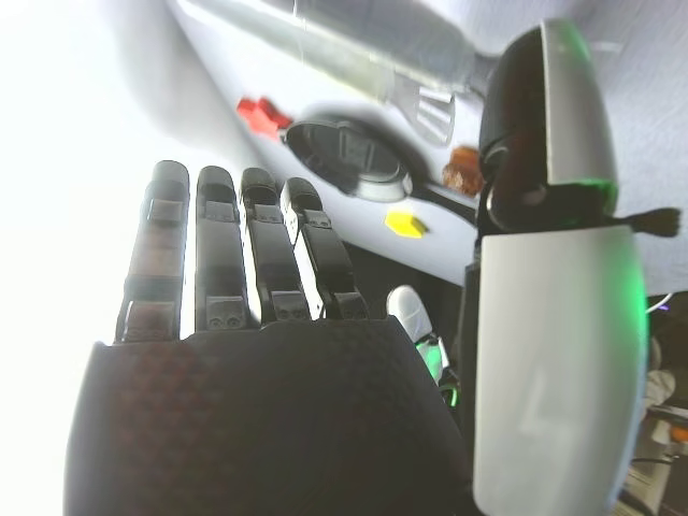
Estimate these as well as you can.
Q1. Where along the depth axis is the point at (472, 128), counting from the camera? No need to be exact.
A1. The depth is 11 inches.

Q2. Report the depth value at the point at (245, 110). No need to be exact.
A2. 17 inches.

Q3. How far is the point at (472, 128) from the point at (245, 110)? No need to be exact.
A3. They're about 11 inches apart.

